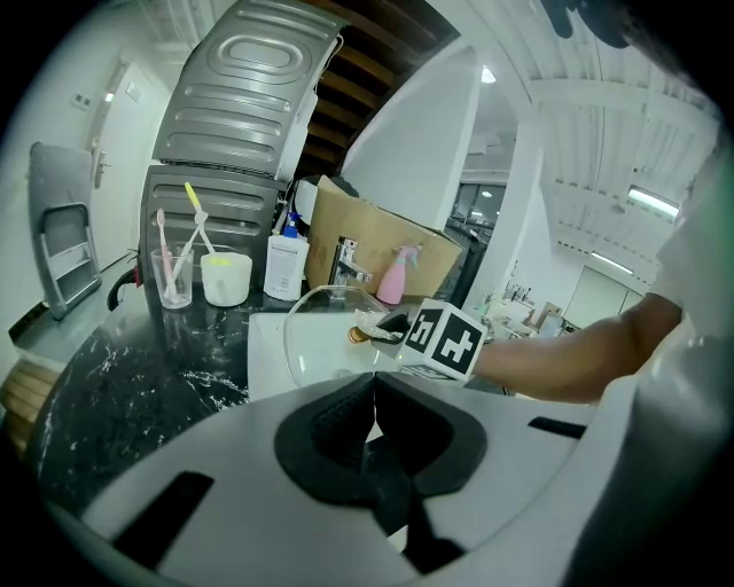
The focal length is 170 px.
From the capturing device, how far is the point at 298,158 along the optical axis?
0.552 m

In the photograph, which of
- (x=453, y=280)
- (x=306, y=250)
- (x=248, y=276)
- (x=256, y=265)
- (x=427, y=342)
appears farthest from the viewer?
(x=453, y=280)

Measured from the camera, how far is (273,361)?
0.967ft

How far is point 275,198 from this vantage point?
1.775 ft

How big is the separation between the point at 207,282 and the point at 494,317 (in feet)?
5.079

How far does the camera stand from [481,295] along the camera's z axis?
145.8cm

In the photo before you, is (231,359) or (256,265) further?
(256,265)

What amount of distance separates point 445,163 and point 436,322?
1123 mm

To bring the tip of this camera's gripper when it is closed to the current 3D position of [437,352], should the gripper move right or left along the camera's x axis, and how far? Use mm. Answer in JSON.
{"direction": "right", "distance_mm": 60}

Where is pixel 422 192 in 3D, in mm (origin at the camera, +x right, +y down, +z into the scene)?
(344, -625, 1005)

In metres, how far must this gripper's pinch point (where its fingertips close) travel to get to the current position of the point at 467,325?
0.114

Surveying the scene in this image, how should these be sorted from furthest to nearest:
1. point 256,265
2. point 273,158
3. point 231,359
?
point 256,265 > point 273,158 > point 231,359

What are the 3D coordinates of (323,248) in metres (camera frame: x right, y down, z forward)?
(-0.172, -0.156, 0.639)

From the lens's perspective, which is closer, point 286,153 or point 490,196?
point 286,153

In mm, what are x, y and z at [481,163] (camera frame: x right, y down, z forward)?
(3464, -3895, 4107)

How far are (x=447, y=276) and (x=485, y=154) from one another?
566.8 centimetres

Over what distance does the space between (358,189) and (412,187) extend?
0.798m

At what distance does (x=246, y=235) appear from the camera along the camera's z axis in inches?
21.17

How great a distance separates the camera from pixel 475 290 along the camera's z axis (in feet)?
4.943

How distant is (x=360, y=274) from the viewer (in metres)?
0.375

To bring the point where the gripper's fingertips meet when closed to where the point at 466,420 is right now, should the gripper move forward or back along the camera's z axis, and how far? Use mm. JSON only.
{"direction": "back", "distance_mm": 64}

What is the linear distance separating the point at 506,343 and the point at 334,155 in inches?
96.84

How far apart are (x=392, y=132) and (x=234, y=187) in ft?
4.940

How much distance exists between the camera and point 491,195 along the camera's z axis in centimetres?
459.1

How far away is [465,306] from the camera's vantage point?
158.1cm

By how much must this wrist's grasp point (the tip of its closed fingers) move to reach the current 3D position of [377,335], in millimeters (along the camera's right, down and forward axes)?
(8, 31, 198)

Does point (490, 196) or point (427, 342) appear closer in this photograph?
point (427, 342)
